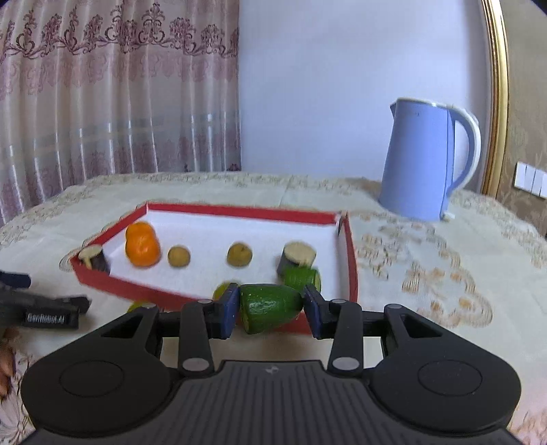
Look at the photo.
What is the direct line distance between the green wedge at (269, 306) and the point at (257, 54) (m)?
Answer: 1.348
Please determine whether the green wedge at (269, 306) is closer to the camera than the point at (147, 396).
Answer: Nope
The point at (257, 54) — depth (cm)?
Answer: 109.9
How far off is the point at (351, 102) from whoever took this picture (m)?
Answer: 0.973
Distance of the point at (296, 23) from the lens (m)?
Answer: 0.926
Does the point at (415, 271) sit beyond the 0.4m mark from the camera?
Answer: Nope
